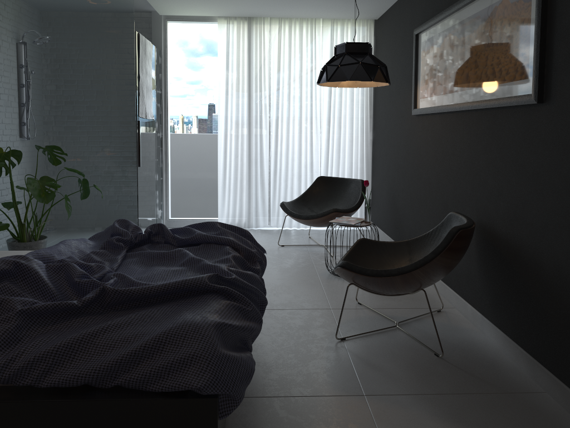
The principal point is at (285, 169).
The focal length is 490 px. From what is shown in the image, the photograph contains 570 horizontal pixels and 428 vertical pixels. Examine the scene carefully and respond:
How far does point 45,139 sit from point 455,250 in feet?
12.5

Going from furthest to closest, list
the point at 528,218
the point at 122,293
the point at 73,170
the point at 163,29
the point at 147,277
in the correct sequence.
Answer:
1. the point at 163,29
2. the point at 73,170
3. the point at 528,218
4. the point at 147,277
5. the point at 122,293

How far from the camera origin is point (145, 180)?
5008 millimetres

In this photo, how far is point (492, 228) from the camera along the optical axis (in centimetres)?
283

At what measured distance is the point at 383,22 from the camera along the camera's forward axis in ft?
17.8

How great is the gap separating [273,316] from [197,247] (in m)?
0.87

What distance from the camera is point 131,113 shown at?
463 cm

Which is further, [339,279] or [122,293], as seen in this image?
[339,279]

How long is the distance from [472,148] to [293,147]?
2958mm

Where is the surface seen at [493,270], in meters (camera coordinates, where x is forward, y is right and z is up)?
(2.82, 1.20, -0.58)

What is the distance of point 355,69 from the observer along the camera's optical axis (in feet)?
12.2

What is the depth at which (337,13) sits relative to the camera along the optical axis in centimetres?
541

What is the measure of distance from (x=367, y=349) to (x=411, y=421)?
0.67 meters

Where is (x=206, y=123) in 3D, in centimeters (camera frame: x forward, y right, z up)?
(592, -94, 56)

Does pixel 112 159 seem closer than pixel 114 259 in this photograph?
No

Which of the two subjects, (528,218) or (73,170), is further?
(73,170)

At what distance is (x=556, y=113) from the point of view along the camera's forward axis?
87.8 inches

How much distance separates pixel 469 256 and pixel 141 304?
212 cm

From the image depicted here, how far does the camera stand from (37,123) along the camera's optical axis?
15.1ft

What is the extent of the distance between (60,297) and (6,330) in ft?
1.04

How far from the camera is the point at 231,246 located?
2.60 metres

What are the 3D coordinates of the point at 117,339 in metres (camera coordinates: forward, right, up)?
(1.69, -0.58, -0.58)

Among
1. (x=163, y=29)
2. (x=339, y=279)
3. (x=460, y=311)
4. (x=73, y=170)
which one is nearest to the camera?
(x=460, y=311)
